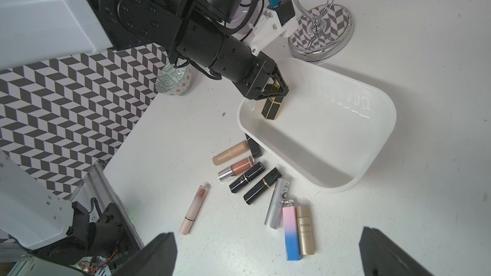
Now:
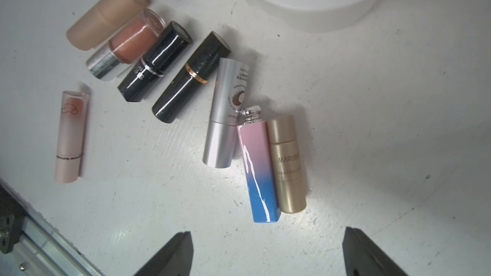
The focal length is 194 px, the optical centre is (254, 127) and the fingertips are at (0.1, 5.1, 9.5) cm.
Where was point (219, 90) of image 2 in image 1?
[276, 191]
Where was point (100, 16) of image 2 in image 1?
[229, 152]
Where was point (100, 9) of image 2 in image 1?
[231, 149]
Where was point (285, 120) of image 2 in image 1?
[304, 206]
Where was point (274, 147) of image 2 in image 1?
[298, 219]
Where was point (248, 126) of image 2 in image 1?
[287, 207]
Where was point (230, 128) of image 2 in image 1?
[279, 208]
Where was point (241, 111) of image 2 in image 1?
[284, 201]
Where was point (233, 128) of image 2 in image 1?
[280, 208]
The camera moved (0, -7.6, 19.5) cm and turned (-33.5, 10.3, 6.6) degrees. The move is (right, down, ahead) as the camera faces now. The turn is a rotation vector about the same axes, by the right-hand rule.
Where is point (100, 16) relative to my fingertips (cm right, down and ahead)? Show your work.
Match in image 1: (229, 152)
Lens distortion: small
Corrected for the turn = (229, 152) rotated by (33.5, -10.3, -6.6) degrees = (183, 36)
Parallax in x = 183 - 100 = 83 px
Pixels from centre = 183 - 254 = -71 px
Depth = (focal length * move right - pixels from centre * move ahead) / parallax = (194 * 0 - (-71) * 19.5) / 83 = (0 - (-1384.5)) / 83 = 1384.5 / 83 = 16.7 cm
Right of the camera: about -13.4 cm
Down from the camera: about -9.1 cm
From the fingertips = (right, down, depth) - fingertips = (-13.4, -9.1, 16.7) - (0.1, 5.1, 9.5) = (-13.5, -14.2, 7.2) cm
Between the fingers? no
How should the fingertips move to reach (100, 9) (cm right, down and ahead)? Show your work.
Match in image 1: (231, 149)
Lens distortion: small
Corrected for the turn = (231, 149) rotated by (33.5, -10.3, -6.6) degrees = (184, 32)
Parallax in x = 184 - 100 = 84 px
Pixels from centre = 184 - 254 = -70 px
Depth = (focal length * move right - pixels from centre * move ahead) / parallax = (194 * 0 - (-70) * 19.5) / 84 = (0 - (-1365)) / 84 = 1365 / 84 = 16.2 cm
Right of the camera: about -13.0 cm
Down from the camera: about -9.3 cm
From the fingertips = (right, down, depth) - fingertips = (-13.0, -9.3, 16.2) - (0.1, 5.1, 9.5) = (-13.1, -14.4, 6.7) cm
Between the fingers? no
